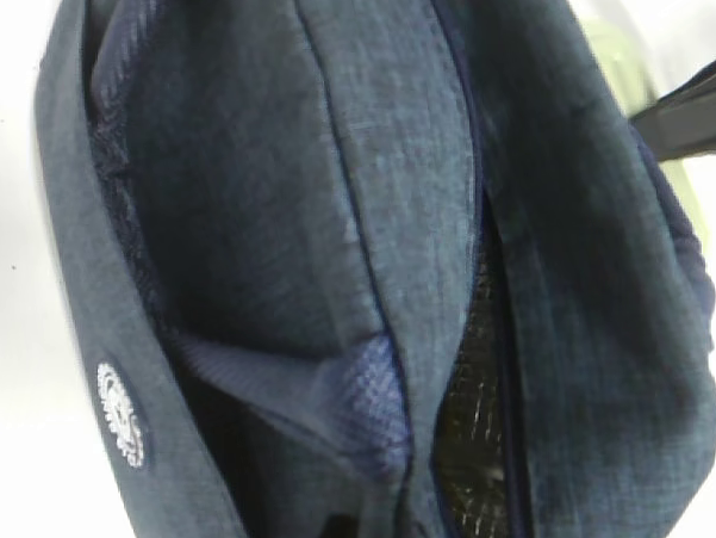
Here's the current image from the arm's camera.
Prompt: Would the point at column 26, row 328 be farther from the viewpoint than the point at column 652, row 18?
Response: No.

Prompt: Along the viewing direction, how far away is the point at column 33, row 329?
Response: 10.3 inches.

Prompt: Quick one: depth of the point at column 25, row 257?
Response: 10.4 inches.

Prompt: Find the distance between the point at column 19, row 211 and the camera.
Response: 10.5 inches.

